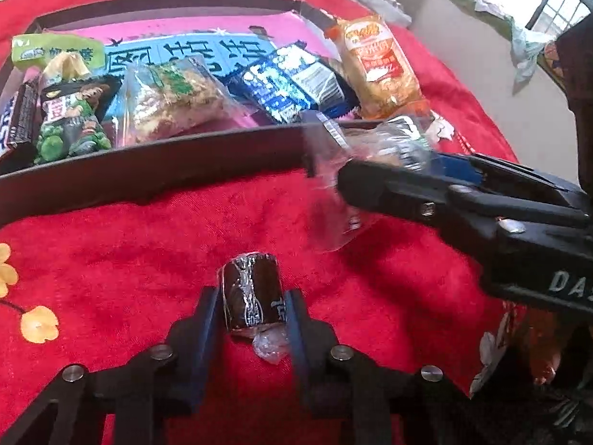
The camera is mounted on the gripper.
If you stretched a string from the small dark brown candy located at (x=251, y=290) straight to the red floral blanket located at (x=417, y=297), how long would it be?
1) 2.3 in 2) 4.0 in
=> 2)
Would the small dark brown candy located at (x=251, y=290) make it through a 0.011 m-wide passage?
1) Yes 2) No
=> 2)
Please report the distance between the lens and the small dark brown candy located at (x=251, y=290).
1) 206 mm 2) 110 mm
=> 2)
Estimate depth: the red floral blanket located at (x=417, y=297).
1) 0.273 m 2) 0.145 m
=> 2)
